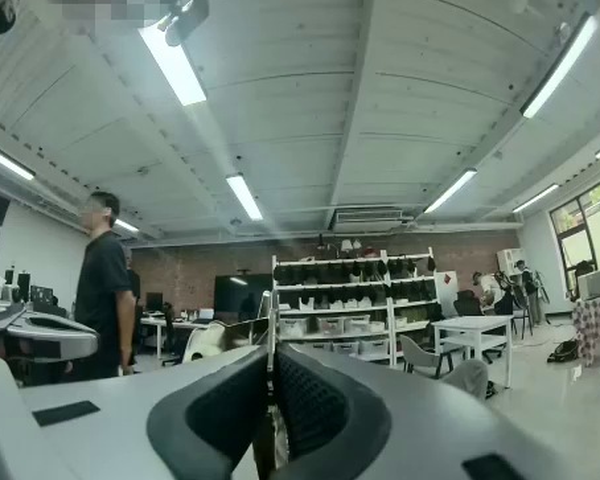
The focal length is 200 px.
depth order the spot at (313,191) vs the spot at (257,171) - farther = spot at (313,191)
closer to viewer the spot at (379,206) vs the spot at (264,262) = spot at (379,206)
depth reading for the spot at (434,332) (metres) = 2.49
the spot at (217,90) distance from viewpoint (metres) = 1.45
the spot at (311,90) camera range (metres) = 1.58
